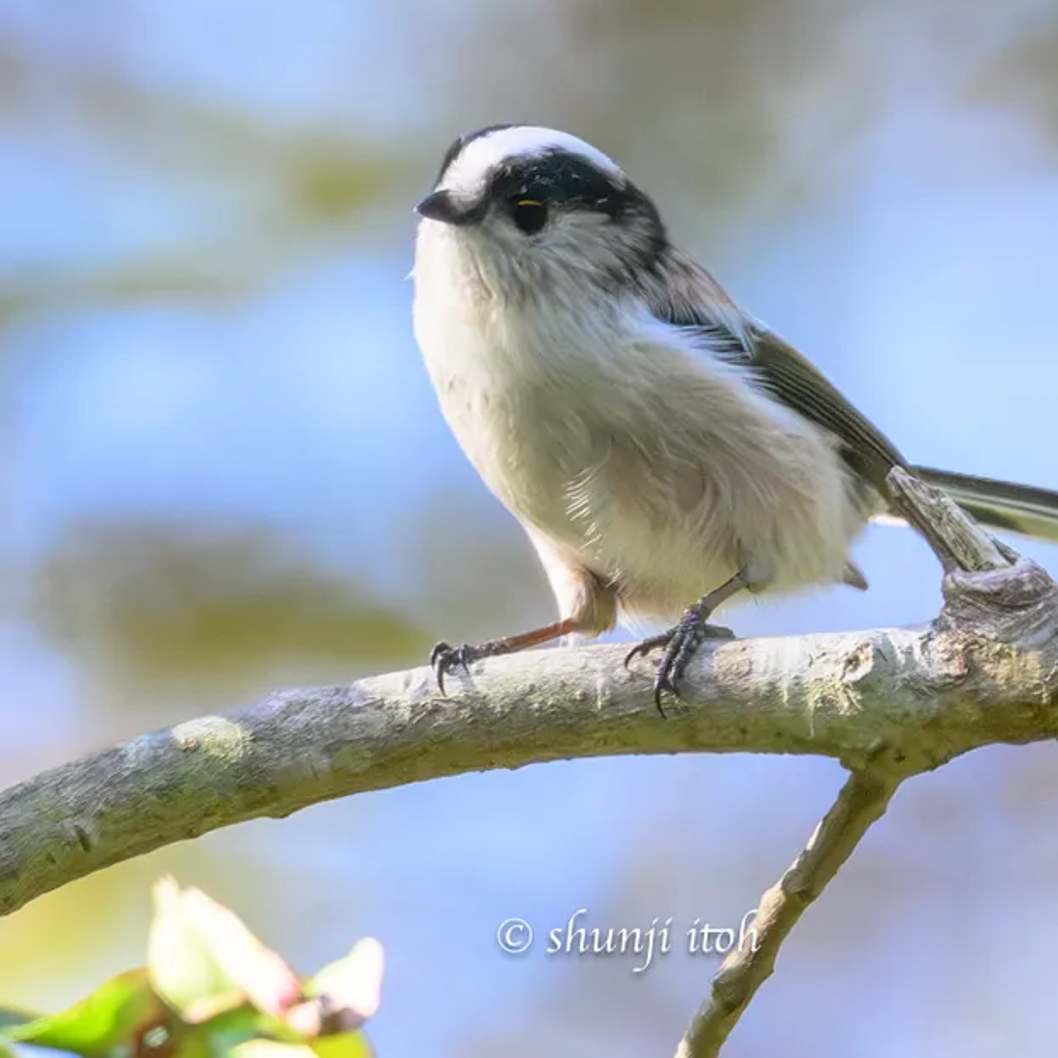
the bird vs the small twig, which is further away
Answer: The bird lies farther out.
